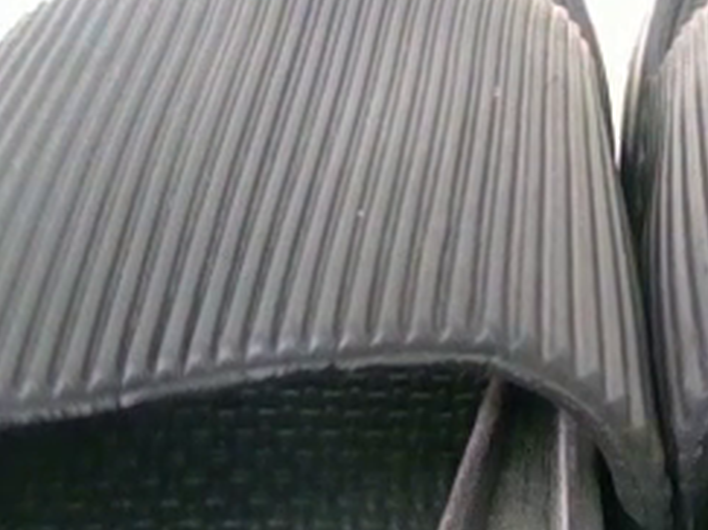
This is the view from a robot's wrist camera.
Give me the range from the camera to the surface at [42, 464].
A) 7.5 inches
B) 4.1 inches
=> B)
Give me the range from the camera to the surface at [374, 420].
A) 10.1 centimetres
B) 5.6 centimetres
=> A)
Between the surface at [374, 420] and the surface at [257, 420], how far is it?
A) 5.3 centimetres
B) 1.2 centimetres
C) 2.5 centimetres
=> B)
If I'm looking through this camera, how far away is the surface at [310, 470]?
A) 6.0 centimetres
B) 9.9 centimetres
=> B)
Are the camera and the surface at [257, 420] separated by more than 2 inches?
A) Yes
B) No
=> A)
